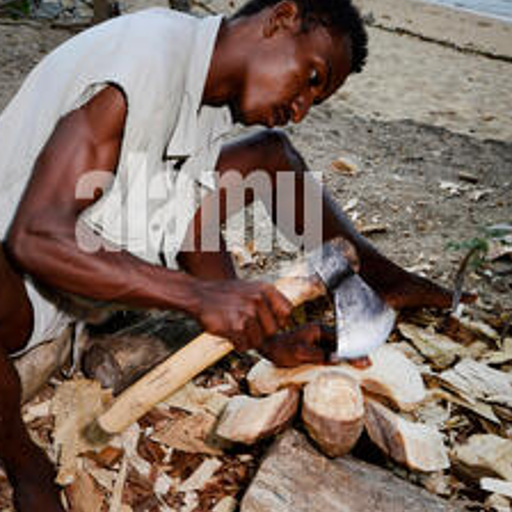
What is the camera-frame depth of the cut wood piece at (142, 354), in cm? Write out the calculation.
Edge pixels: (87, 378), (171, 315)
True size across the view: about 36.0 cm
Size in the image = sqrt((171 - 87)^2 + (378 - 315)^2) = 105 px
Focal length: about 730 px
Distance from the camera = focal length * true size / size in the image = 730 * 36.0 / 105 = 250.3 cm
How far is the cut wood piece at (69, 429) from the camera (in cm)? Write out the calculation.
Edge pixels: (98, 384), (58, 480)
True size across the view: about 33.4 cm
Size in the image = sqrt((98 - 58)^2 + (480 - 384)^2) = 104 px
Distance from the camera = focal length * true size / size in the image = 730 * 33.4 / 104 = 234.4 cm
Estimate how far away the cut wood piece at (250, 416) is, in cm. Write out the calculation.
Edge pixels: (216, 425), (296, 412)
True size across the view: about 22.6 cm
Size in the image = sqrt((296 - 216)^2 + (425 - 412)^2) = 81 px
Distance from the camera = focal length * true size / size in the image = 730 * 22.6 / 81 = 203.7 cm
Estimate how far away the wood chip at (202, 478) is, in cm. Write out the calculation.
Edge pixels: (217, 459), (185, 493)
True size across the view: about 14.1 cm
Size in the image = sqrt((217 - 185)^2 + (493 - 459)^2) = 47 px
Distance from the camera = focal length * true size / size in the image = 730 * 14.1 / 47 = 219.0 cm
